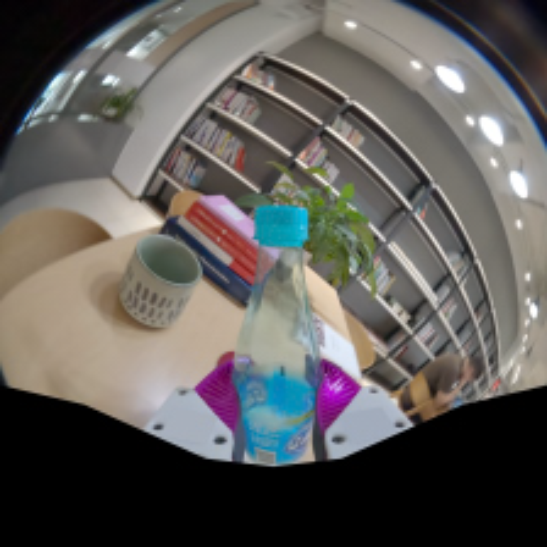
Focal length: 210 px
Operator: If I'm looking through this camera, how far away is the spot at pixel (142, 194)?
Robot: 1862 mm
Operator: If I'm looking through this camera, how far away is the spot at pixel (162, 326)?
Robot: 247 mm
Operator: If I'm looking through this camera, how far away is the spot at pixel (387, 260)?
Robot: 2053 mm
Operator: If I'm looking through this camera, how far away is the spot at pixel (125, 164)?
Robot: 1661 mm
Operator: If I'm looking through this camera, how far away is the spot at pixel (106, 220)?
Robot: 1291 mm
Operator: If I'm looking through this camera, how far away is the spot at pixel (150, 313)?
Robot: 224 mm
